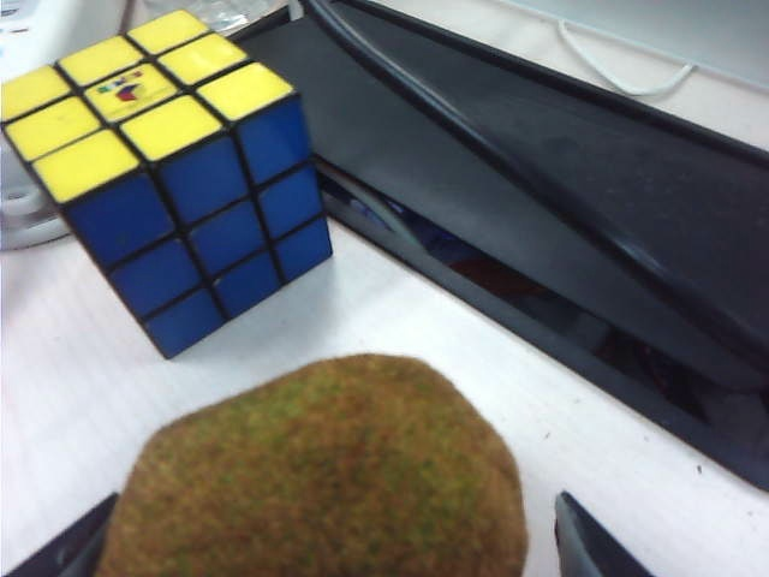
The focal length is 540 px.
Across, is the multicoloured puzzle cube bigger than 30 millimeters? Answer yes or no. yes
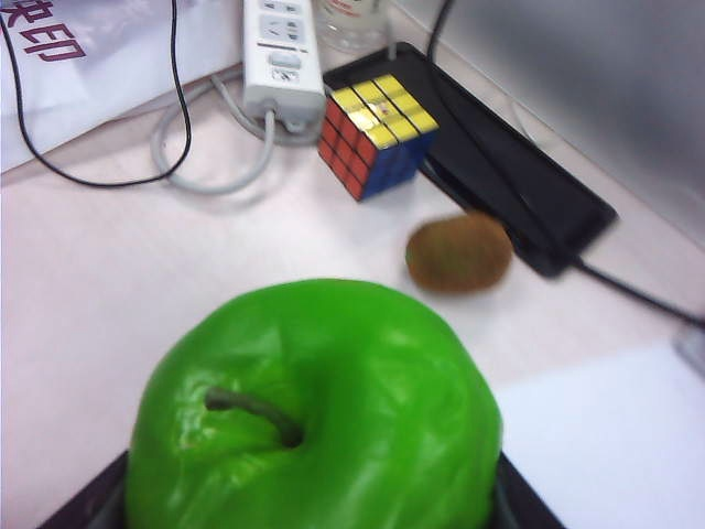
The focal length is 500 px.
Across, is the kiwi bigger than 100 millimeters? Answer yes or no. no
